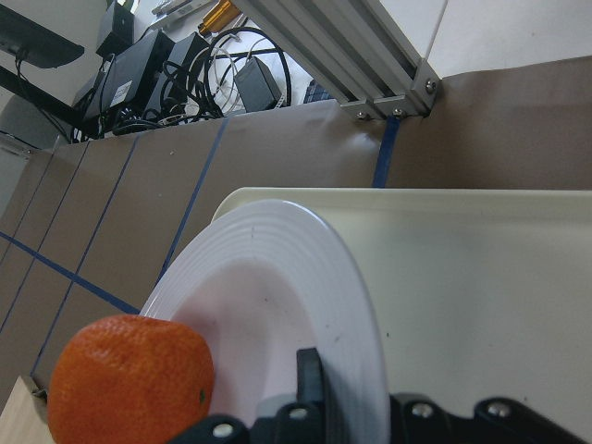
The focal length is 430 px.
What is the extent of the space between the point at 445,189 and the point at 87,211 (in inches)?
24.45

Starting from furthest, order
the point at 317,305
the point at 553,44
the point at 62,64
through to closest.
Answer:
the point at 62,64 > the point at 553,44 > the point at 317,305

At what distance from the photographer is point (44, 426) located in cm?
47.8

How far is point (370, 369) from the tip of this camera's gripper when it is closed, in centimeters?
4.5

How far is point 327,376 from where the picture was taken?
13.3cm

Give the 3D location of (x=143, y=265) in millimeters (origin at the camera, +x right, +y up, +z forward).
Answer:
(-178, -50, 497)

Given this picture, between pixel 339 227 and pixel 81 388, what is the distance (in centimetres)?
18.8

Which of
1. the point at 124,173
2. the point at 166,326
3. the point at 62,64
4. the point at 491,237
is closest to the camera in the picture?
the point at 166,326

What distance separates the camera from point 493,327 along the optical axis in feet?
0.70

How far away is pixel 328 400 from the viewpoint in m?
0.13

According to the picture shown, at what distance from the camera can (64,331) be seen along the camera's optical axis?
57.6cm

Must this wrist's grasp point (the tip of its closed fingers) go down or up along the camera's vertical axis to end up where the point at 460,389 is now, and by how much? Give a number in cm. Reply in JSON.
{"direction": "down", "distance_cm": 2.5}

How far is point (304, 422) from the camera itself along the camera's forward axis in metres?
0.11

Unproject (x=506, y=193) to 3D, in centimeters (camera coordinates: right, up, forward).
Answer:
(11.1, 1.5, 22.8)

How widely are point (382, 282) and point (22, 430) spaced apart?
0.51 meters

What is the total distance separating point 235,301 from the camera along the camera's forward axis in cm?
20.9

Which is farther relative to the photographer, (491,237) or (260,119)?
(260,119)

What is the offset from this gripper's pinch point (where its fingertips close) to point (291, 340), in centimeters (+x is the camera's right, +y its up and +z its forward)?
(-1.4, 0.9, 1.7)

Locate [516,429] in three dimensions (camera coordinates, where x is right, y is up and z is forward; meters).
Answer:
(0.052, -0.049, 0.101)

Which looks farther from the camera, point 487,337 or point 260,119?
point 260,119

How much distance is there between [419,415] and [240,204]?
1.016 ft

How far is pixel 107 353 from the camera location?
0.19m

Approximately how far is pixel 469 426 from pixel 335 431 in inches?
1.45

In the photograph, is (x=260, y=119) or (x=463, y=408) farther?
(x=260, y=119)

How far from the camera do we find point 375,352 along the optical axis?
120 millimetres

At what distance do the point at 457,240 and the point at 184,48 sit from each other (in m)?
0.72

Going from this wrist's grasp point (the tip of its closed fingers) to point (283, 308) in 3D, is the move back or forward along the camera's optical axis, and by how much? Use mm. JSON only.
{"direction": "forward", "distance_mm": 19}
